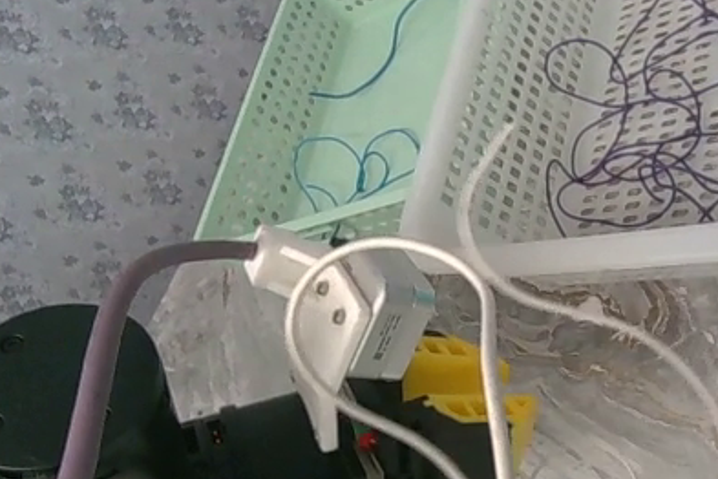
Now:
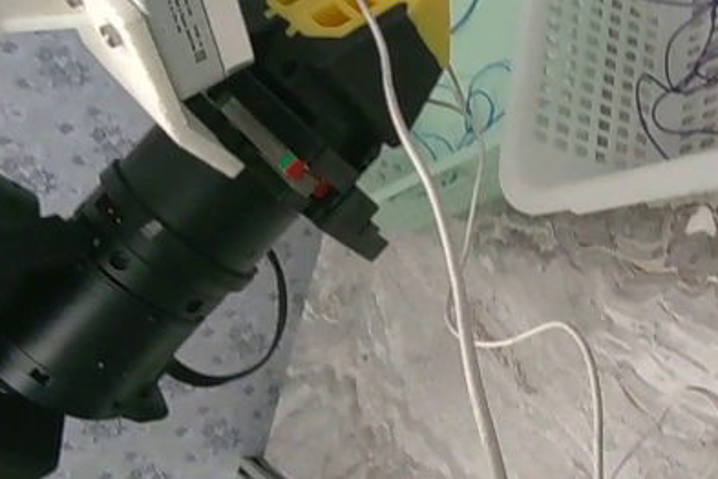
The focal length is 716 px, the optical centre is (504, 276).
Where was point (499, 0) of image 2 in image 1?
[410, 71]
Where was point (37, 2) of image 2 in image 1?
moved
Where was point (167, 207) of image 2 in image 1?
moved
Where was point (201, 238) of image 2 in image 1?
moved
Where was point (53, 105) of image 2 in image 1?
out of view
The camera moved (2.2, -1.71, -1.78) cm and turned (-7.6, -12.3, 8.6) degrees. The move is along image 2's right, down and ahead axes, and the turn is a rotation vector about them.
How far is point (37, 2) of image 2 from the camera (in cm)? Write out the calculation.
In image 1: it moved, so can't triangulate
Estimated depth ≈ 17.8 cm
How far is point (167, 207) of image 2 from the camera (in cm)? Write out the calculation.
In image 1: it moved, so can't triangulate
Estimated depth ≈ 22.9 cm
